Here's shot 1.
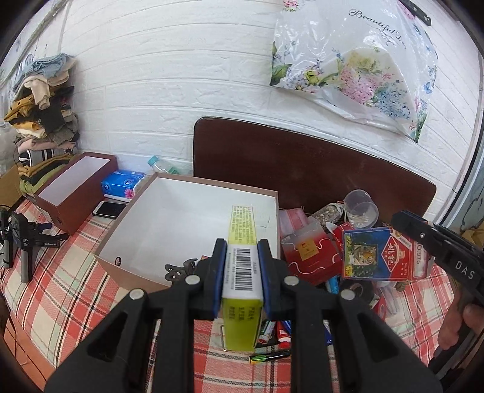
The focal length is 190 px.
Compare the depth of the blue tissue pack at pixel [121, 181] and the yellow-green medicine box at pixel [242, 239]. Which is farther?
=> The blue tissue pack.
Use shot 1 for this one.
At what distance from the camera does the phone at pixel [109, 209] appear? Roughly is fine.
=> 17 inches.
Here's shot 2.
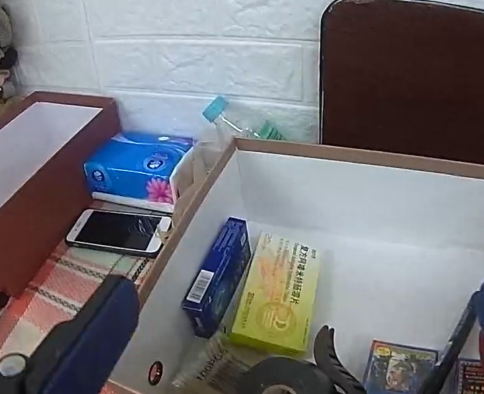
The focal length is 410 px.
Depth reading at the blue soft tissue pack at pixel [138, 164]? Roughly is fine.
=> 19 inches.
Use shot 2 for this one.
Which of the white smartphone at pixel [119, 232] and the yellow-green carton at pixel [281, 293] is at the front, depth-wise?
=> The yellow-green carton.
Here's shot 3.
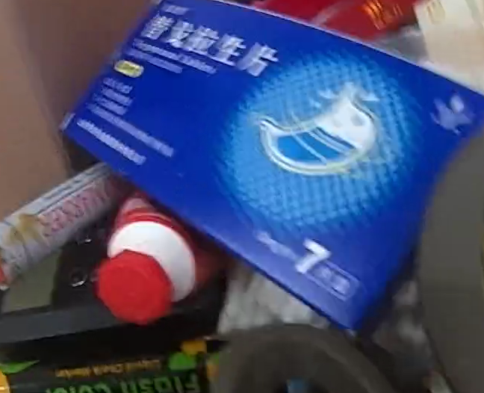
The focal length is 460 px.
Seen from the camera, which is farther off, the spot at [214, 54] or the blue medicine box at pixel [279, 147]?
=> The spot at [214, 54].
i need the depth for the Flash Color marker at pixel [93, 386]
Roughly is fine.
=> 4 inches.
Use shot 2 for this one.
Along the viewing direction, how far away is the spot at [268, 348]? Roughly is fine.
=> 13 inches.
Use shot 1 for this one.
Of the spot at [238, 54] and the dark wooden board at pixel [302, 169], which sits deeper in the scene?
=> The dark wooden board at pixel [302, 169].
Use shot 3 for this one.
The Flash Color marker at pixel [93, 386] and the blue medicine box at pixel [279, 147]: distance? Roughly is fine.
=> 3 inches.
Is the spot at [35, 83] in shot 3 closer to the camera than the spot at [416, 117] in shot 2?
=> Yes.
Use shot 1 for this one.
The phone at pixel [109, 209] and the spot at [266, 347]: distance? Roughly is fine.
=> 21 inches.
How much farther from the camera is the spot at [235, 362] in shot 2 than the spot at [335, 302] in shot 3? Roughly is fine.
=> 9 inches.
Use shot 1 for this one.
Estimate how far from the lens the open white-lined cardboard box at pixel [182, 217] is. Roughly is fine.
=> 18 inches.
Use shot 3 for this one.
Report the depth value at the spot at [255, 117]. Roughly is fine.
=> 4 inches.
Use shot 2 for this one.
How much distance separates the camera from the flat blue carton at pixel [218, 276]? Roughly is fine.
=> 14 inches.
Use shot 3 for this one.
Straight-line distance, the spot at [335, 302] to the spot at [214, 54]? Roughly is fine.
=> 3 inches.
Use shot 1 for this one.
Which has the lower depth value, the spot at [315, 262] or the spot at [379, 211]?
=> The spot at [315, 262].
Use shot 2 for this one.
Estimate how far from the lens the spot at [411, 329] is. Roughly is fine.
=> 13 inches.
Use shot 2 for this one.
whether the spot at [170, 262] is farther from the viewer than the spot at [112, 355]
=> Yes.
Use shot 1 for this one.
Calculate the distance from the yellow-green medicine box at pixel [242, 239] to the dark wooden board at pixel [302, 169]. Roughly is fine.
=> 15 inches.
